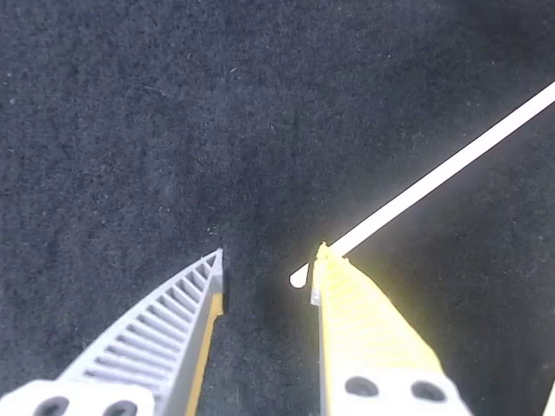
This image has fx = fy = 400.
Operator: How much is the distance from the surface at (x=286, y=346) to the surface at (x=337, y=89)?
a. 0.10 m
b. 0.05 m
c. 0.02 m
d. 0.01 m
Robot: a.
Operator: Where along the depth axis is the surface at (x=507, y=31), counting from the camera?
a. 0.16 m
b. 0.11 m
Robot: a.
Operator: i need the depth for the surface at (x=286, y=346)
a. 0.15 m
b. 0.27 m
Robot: a.
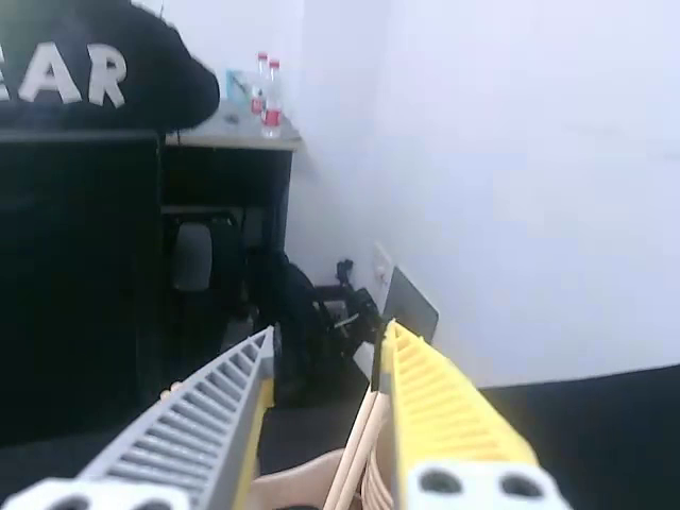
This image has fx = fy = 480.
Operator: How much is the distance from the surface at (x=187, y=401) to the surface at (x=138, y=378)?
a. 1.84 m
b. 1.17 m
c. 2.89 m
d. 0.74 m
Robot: d.
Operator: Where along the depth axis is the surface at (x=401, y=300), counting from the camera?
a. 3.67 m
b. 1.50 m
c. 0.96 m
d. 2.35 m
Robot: b.
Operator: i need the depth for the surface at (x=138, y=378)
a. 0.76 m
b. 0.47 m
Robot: a.
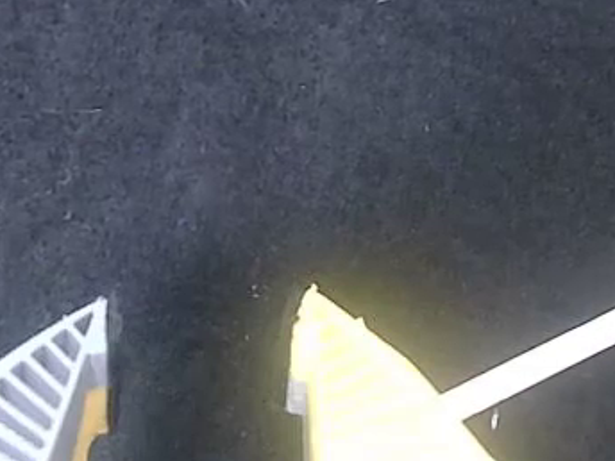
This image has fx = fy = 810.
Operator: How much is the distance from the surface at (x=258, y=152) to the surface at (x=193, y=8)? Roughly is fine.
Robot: 0.03 m
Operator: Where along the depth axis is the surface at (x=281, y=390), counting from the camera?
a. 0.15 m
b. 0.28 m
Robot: a.
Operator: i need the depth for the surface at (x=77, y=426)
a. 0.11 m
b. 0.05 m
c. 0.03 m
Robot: a.
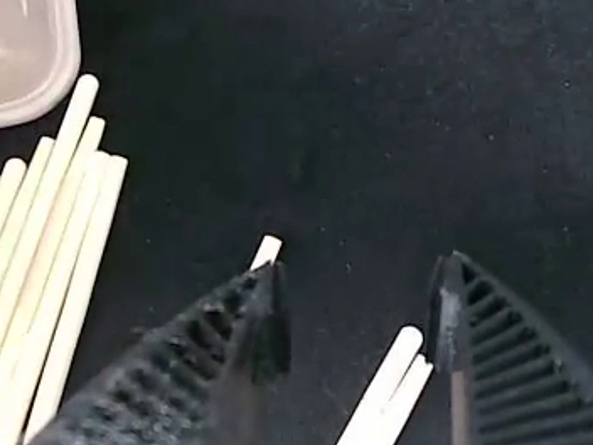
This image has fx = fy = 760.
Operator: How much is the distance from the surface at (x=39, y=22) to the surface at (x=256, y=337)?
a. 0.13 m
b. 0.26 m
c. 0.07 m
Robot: a.
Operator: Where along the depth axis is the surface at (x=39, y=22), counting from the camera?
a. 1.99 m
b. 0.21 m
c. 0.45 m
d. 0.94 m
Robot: b.
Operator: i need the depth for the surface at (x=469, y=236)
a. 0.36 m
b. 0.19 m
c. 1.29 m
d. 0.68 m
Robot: b.
